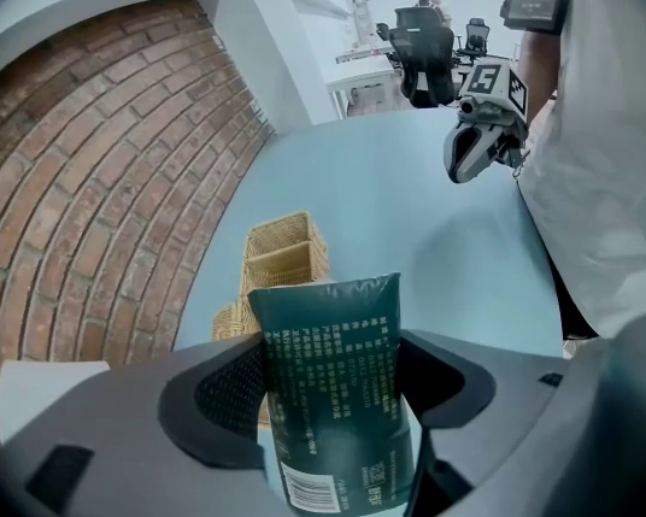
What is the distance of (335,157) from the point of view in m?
0.481

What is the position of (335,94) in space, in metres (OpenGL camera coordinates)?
(0.107, 1.695, -1.464)

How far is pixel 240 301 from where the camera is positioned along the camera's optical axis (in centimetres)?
26.0

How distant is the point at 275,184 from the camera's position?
512mm

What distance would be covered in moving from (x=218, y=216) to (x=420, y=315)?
594mm

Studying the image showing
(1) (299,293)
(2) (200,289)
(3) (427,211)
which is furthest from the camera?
(2) (200,289)

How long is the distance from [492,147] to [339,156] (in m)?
0.397

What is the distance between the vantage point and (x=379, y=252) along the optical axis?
31.8cm

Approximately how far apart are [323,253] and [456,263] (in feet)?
0.761

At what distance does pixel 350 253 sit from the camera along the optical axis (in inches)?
13.27

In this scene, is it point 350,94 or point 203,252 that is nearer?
point 203,252

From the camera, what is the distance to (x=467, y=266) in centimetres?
25.3

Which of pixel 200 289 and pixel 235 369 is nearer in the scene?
pixel 235 369

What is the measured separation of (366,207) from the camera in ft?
1.207

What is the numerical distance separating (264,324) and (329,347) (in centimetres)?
3.8

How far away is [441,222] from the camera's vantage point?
299mm

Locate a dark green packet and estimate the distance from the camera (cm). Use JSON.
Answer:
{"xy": [334, 407], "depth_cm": 8.5}

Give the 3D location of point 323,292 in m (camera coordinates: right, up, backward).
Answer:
(0.000, -0.019, -0.099)
